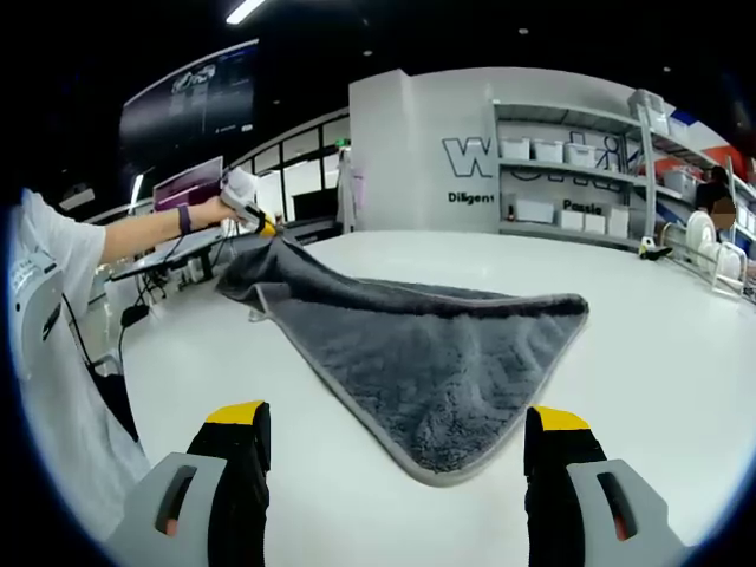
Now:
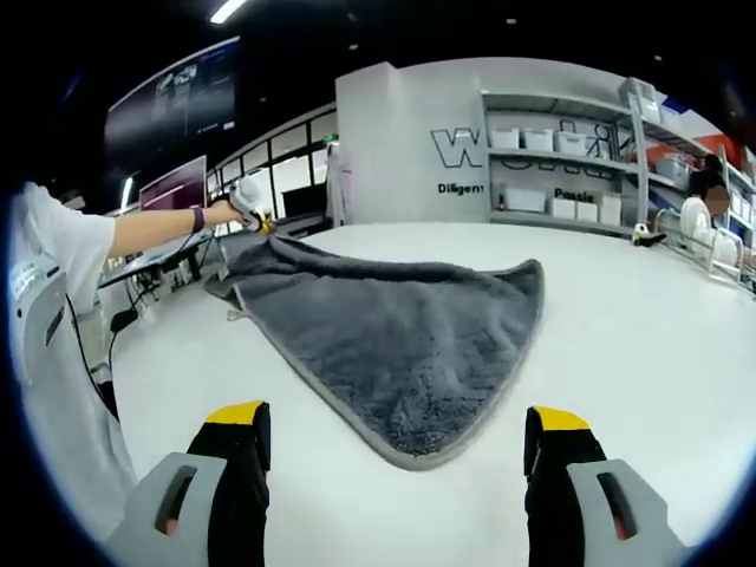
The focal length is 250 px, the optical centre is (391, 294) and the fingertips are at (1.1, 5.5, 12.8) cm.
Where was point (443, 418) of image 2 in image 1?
[466, 436]
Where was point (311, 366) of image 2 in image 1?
[336, 374]
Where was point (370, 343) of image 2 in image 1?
[395, 352]
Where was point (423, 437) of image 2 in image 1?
[446, 454]
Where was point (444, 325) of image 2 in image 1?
[472, 341]
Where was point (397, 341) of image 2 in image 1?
[423, 353]
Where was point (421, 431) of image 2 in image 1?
[444, 448]
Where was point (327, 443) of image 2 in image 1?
[349, 453]
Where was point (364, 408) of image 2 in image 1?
[389, 420]
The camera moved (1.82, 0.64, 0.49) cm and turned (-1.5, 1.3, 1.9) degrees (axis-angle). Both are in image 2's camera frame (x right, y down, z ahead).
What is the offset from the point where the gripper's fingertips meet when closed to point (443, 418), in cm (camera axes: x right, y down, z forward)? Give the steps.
In image 1: (466, 436)
Lens distortion: too large to triangulate
Estimated depth ~ 14.9 cm
Right of the camera ~ 3.4 cm
Down from the camera ~ 8.2 cm
Offset = (right, down, depth) - fingertips = (3.4, 8.2, 14.9) - (1.1, 5.5, 12.8) = (2.3, 2.7, 2.1) cm
Between the fingers? no
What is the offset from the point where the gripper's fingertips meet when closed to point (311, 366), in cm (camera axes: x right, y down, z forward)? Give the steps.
In image 1: (336, 374)
Lens distortion: too large to triangulate
Estimated depth ~ 21.6 cm
Right of the camera ~ -7.5 cm
Down from the camera ~ 6.7 cm
Offset = (right, down, depth) - fingertips = (-7.5, 6.7, 21.6) - (1.1, 5.5, 12.8) = (-8.6, 1.2, 8.8) cm
Between the fingers? no
